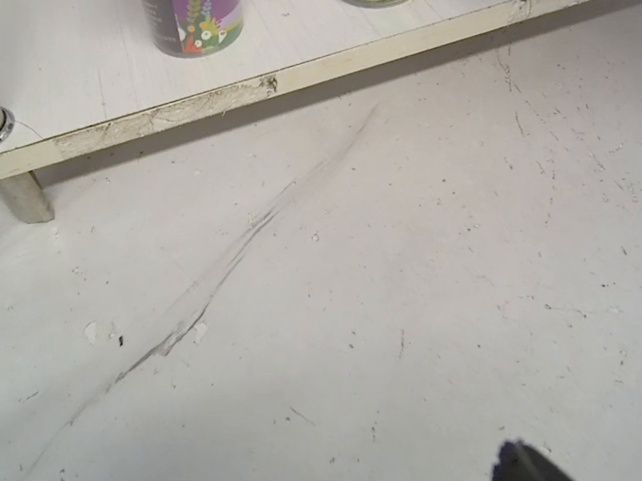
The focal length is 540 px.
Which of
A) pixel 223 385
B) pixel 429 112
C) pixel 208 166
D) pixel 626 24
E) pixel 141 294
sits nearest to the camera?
pixel 223 385

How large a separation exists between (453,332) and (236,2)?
0.614 feet

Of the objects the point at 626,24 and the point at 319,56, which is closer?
the point at 319,56

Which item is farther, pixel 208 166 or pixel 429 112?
pixel 429 112

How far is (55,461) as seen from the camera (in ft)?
0.755

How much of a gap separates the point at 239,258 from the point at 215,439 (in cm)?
8.5

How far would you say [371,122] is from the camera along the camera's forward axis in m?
0.338

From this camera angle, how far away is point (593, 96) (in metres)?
0.349

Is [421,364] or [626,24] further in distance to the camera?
[626,24]

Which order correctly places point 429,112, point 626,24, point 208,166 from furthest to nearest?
point 626,24 → point 429,112 → point 208,166

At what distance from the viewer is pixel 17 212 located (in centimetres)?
29.0

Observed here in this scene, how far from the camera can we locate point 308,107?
346 millimetres

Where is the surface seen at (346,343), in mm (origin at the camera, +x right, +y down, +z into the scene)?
(9, 43, 262)

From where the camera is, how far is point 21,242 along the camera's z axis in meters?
0.289

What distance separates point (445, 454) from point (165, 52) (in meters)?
0.223

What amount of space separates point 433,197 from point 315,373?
0.375 ft

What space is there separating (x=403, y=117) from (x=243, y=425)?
19.6 cm

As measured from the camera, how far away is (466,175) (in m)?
0.316

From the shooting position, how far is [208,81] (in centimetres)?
26.6

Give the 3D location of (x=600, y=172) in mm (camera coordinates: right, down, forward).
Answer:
(147, -37, 317)

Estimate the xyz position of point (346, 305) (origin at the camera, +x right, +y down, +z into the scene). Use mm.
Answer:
(10, 28, 273)

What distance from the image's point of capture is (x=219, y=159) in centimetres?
32.3

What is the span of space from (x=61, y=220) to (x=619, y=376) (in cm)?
28.4
